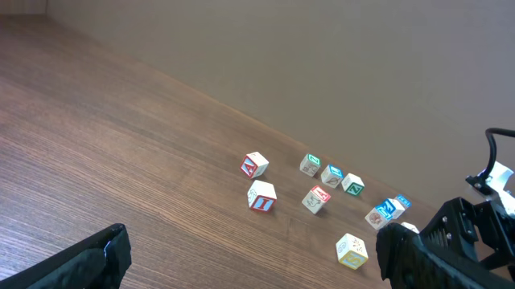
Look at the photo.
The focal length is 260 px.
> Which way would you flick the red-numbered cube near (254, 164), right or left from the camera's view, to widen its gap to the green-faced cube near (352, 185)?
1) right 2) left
2
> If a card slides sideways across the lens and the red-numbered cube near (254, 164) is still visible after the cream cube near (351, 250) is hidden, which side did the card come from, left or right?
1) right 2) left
1
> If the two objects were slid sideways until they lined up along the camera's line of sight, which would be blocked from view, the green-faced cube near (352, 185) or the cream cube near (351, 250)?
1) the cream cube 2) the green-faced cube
2
